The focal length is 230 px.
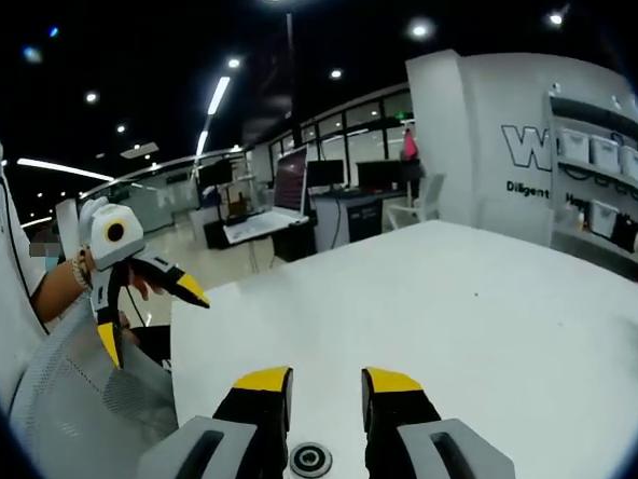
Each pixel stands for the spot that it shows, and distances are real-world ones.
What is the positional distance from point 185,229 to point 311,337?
193.55 inches

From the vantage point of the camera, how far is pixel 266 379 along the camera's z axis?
0.274ft

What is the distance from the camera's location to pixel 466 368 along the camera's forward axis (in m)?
0.23

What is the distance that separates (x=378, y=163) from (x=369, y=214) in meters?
1.23

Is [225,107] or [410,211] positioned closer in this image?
[410,211]

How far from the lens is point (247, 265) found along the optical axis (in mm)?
2685

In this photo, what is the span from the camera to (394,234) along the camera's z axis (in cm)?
87.9

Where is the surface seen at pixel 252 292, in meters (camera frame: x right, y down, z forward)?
(-0.162, 0.128, 0.528)

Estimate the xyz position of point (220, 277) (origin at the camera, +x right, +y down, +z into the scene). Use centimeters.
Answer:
(-113.6, 42.4, 242.3)

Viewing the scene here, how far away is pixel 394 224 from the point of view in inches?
74.66

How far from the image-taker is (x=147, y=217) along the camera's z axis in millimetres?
4142

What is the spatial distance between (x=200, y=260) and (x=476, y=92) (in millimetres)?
4033

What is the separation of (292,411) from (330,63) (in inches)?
135.81

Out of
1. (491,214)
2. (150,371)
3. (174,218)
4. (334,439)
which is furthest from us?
(174,218)

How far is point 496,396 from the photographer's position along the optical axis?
0.559 ft

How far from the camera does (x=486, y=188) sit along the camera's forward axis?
1.73 m

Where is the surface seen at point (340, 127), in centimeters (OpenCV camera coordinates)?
(38.9, -218.0, 405.5)

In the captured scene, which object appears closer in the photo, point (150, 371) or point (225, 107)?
point (150, 371)

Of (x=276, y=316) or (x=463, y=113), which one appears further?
(x=463, y=113)

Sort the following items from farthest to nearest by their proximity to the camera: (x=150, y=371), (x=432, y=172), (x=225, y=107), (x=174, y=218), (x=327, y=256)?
(x=174, y=218)
(x=225, y=107)
(x=432, y=172)
(x=327, y=256)
(x=150, y=371)

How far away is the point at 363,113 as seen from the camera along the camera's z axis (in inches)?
139.30

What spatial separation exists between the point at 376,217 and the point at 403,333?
2068 mm

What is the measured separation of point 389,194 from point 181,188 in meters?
4.64
